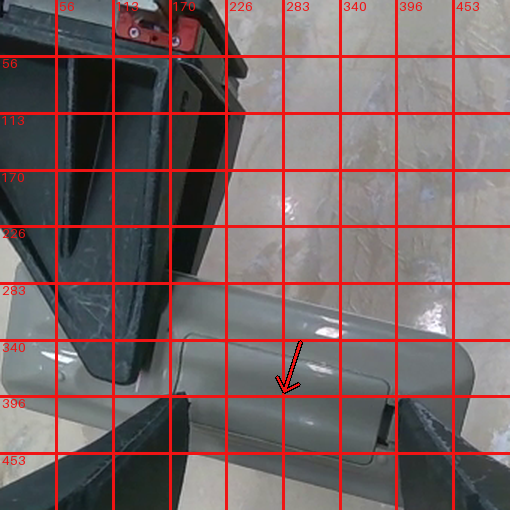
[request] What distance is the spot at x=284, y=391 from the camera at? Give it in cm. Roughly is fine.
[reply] 15 centimeters.
